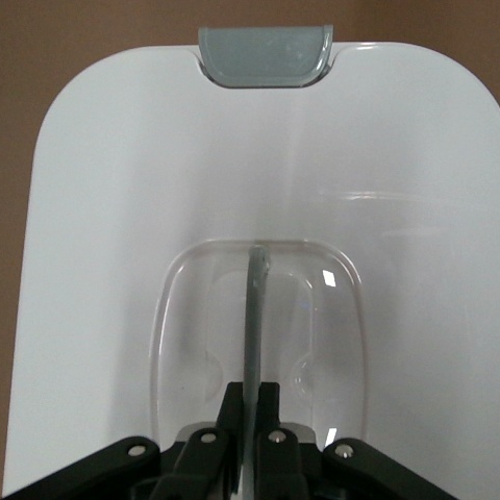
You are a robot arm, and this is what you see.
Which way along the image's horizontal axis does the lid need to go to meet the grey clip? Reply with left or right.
right
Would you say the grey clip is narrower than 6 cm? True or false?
True
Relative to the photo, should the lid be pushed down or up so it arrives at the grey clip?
up
